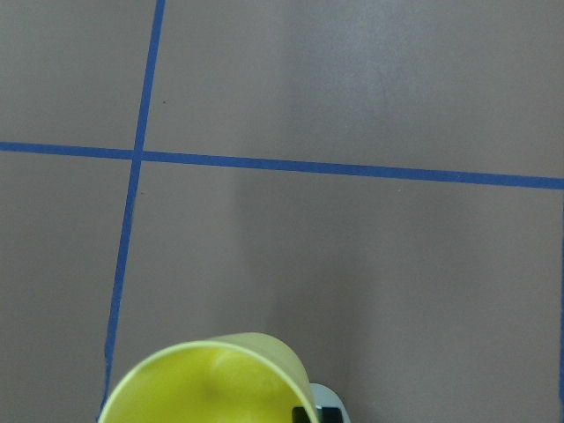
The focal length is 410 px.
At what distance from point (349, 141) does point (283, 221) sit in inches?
3.30

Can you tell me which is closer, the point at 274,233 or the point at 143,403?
the point at 143,403

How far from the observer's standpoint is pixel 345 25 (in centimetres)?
33.4

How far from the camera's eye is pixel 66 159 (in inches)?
14.07

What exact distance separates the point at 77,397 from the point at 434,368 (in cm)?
29.4

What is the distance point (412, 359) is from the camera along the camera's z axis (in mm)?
310

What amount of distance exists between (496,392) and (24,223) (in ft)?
1.349

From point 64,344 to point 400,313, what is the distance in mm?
281

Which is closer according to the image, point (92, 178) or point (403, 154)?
point (403, 154)

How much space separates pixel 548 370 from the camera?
0.298 metres

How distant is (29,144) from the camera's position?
0.363 meters

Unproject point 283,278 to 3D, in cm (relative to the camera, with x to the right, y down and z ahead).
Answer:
(0.1, 5.5, 32.7)

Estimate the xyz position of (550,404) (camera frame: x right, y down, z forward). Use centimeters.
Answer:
(19.7, 14.3, 29.7)

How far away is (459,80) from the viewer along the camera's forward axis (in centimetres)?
32.0

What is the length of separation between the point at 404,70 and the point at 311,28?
0.084 meters

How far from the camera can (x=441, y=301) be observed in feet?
1.020

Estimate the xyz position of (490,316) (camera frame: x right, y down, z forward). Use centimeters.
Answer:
(15.7, 8.1, 30.6)

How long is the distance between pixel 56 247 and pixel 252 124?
7.90 inches

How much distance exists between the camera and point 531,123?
0.311 m

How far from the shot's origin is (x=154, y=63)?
353 mm

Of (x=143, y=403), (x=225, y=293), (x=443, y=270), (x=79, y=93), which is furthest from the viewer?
(x=79, y=93)

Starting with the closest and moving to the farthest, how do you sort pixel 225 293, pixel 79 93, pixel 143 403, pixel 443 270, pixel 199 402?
1. pixel 143 403
2. pixel 199 402
3. pixel 443 270
4. pixel 225 293
5. pixel 79 93

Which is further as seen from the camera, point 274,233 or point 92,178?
point 92,178
